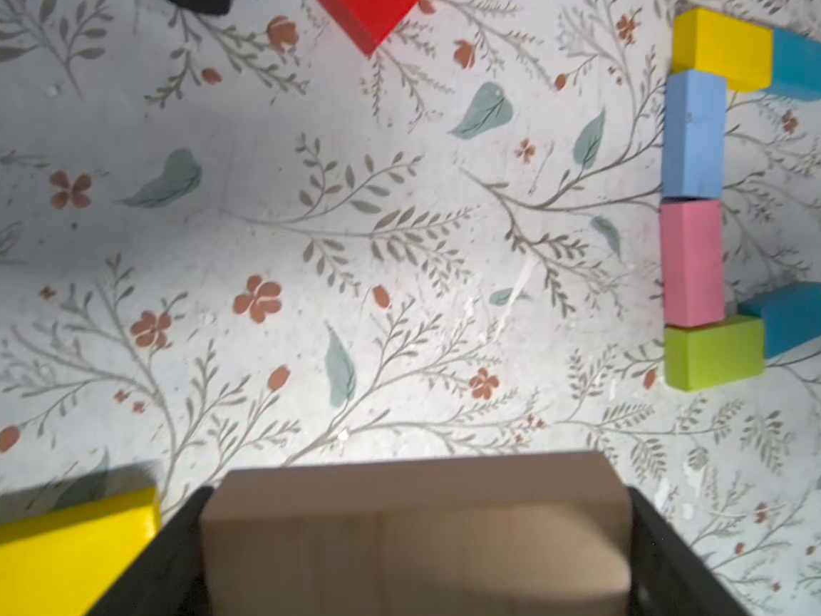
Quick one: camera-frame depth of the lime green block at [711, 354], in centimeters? 25.1
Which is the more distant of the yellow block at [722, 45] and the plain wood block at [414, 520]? yellow block
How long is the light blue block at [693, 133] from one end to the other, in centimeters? 6.1
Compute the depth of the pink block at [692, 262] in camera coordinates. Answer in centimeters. 24.4
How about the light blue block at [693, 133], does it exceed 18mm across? yes
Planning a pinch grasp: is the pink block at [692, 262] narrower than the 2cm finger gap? no
